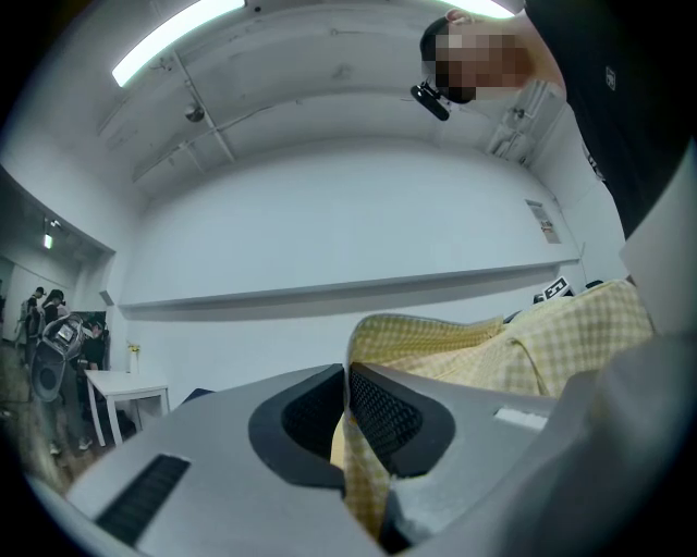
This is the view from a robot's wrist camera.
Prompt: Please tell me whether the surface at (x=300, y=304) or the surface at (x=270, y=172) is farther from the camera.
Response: surface at (x=270, y=172)

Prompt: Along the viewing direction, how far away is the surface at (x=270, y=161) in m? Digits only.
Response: 1.36

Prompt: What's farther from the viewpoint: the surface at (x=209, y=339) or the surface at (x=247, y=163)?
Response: surface at (x=247, y=163)

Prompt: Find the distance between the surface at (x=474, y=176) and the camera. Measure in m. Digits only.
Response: 1.24

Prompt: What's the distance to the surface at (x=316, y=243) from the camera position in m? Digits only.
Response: 1.03

